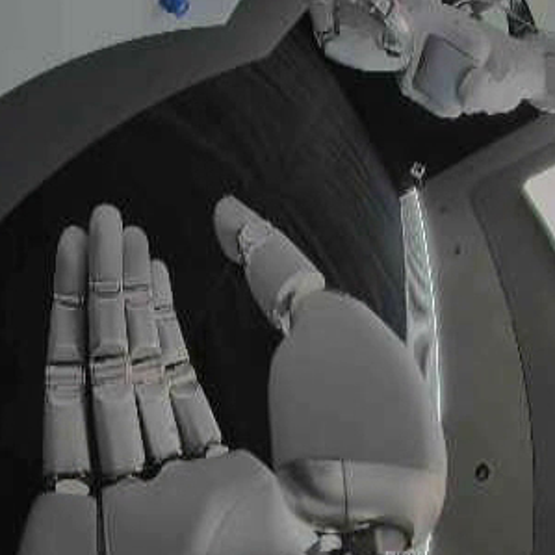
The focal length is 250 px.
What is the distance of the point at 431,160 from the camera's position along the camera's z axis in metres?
2.58

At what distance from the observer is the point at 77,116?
182 millimetres

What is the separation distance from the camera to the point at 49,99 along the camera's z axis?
0.433 ft

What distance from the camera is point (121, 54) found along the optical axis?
18.2 cm

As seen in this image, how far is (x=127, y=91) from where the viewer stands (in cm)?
23.8

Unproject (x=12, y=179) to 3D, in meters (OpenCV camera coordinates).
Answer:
(-0.232, -0.082, 0.137)

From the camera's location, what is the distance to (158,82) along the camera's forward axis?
0.950ft

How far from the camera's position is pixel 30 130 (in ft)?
0.43

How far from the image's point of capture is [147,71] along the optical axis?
24.5cm

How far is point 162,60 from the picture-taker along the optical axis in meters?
0.25
